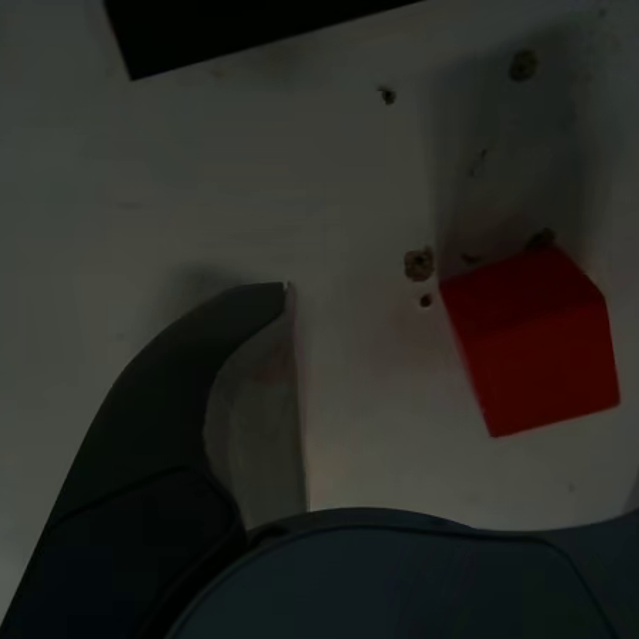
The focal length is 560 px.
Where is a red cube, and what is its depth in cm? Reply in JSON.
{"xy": [532, 342], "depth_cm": 15.2}
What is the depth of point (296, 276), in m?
0.192
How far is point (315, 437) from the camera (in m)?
0.230
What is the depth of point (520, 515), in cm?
24.7
